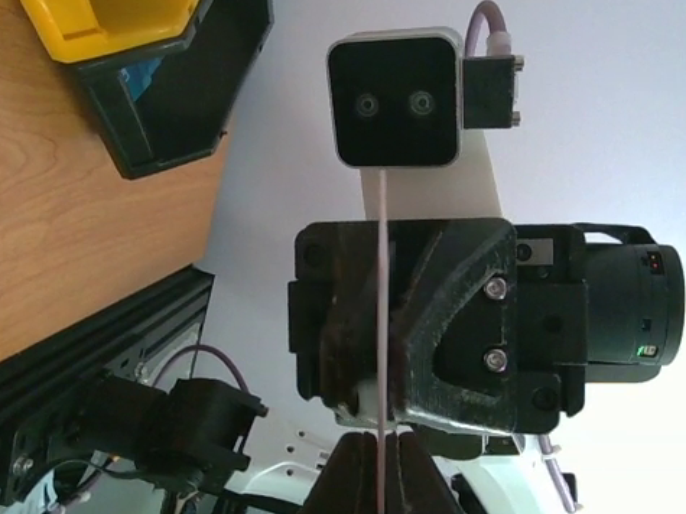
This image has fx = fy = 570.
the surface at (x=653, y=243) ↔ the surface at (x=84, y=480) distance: 516 millimeters
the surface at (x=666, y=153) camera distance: 682 millimeters
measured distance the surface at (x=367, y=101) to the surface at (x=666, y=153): 644 millimeters
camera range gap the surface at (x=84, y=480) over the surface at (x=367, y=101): 347 millimeters
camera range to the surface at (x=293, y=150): 749 millimeters
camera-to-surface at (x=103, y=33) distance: 300 millimeters
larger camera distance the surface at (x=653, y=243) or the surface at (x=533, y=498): the surface at (x=533, y=498)
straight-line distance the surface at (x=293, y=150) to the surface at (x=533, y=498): 519 millimeters
